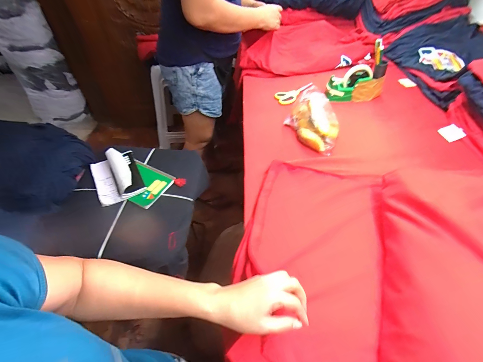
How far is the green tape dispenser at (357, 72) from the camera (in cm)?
82.8
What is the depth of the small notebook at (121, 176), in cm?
83.5
